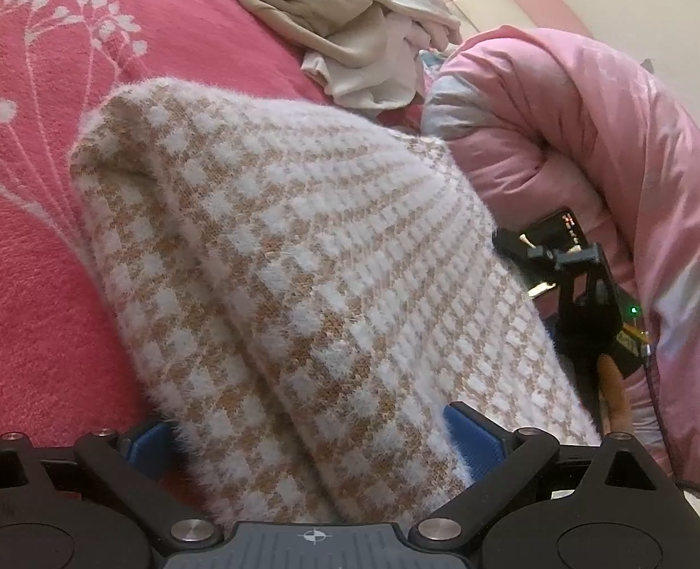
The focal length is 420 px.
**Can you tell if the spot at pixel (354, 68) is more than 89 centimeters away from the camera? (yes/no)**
no

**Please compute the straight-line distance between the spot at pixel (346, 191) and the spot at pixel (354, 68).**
Estimated: 32.4 centimeters.

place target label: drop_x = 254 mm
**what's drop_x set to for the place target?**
drop_x is set to 254 mm.

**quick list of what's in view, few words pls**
checked fuzzy fabric, red bedspread, pink bedding, beige cloth, two grippers

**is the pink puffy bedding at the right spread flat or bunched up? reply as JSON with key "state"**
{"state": "bunched up"}

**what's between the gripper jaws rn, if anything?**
A fuzzy tan-and-white checked fabric item is between the jaws.

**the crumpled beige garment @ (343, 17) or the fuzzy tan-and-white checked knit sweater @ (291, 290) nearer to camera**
Looks like the fuzzy tan-and-white checked knit sweater.

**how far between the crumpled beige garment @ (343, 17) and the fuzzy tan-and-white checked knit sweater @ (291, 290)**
~43.1 centimeters

